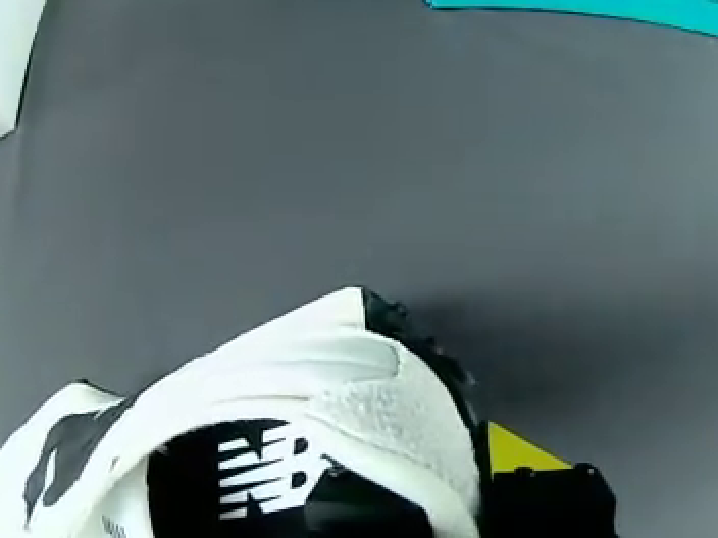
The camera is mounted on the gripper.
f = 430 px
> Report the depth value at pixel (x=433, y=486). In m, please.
0.074 metres.
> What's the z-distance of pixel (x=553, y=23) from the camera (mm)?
285 millimetres.
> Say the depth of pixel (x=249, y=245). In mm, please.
278 millimetres.
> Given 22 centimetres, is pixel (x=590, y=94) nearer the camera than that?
No.
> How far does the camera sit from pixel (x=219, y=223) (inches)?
11.1 inches.
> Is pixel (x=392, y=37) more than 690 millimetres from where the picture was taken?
No.
